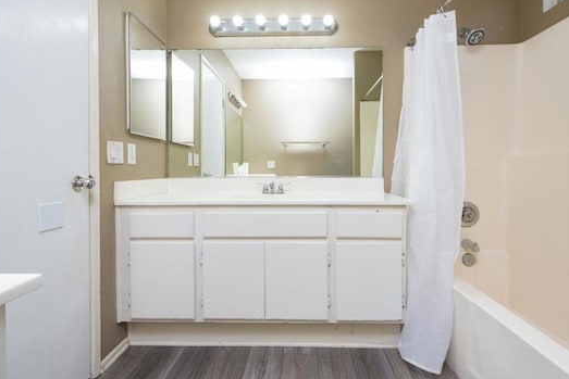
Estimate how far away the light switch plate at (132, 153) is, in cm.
173.3
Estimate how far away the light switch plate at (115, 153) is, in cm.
156.3
